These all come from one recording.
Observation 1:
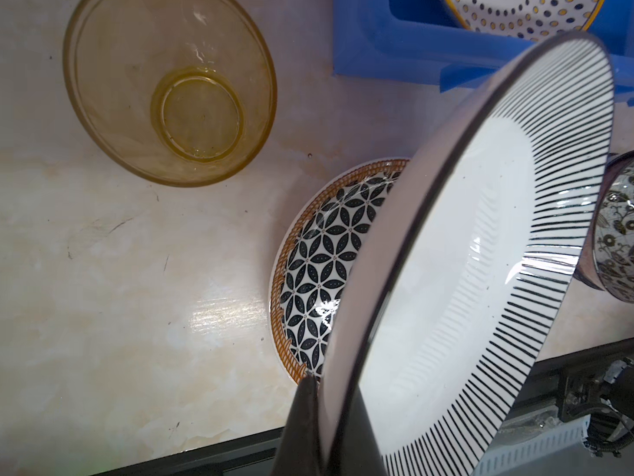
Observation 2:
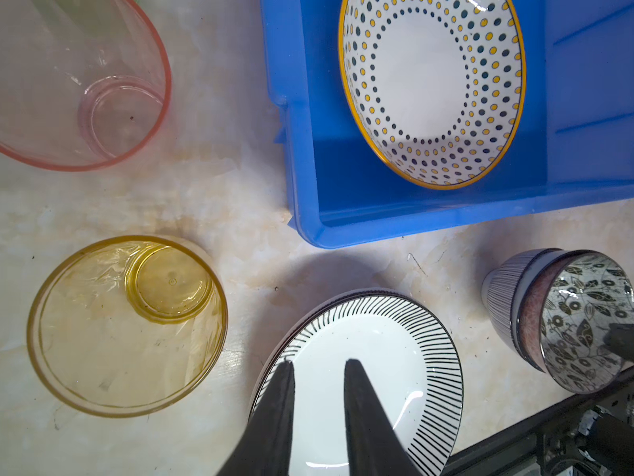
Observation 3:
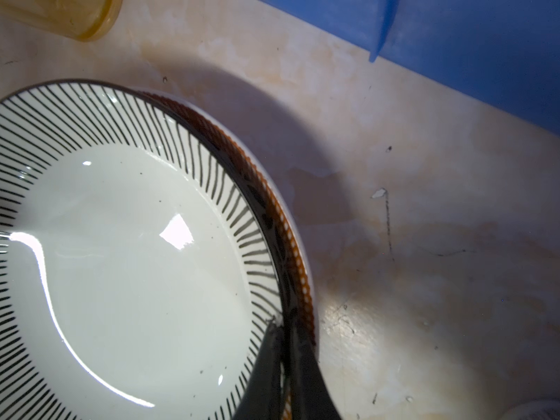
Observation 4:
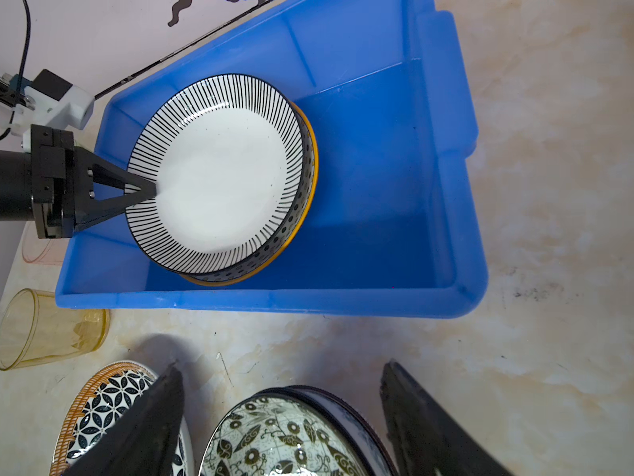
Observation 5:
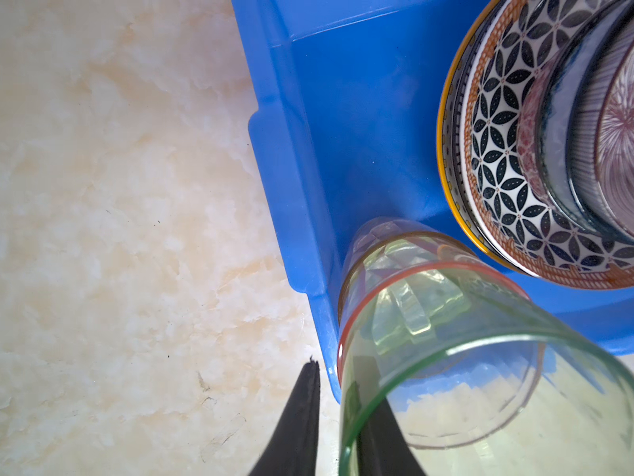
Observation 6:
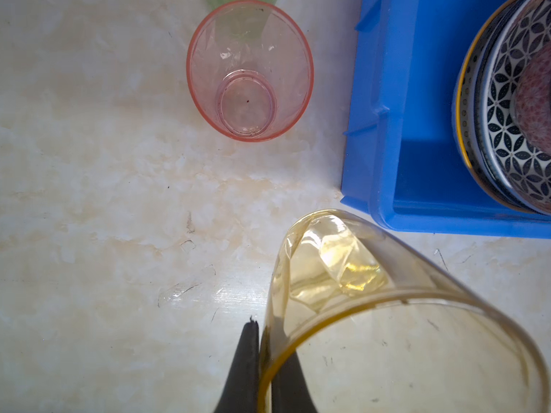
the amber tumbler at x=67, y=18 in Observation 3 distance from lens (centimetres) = 13
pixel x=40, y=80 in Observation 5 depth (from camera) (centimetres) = 23
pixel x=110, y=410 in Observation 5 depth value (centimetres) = 29
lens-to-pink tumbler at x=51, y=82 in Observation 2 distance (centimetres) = 18
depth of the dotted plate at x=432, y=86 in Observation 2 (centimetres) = 26
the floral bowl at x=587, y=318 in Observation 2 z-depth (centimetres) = 29
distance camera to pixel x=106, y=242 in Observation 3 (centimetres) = 14
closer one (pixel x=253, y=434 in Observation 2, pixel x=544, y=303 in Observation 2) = pixel x=253, y=434 in Observation 2
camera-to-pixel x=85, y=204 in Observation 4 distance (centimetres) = 22
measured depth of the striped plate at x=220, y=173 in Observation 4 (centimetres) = 29
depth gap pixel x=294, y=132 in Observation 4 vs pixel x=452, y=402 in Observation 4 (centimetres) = 5
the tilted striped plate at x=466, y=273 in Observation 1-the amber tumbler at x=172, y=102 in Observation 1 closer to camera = tilted striped plate
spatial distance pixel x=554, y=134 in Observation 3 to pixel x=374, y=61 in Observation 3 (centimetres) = 8
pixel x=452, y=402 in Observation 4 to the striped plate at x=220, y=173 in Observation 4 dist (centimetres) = 28
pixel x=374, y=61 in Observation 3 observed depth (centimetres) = 11
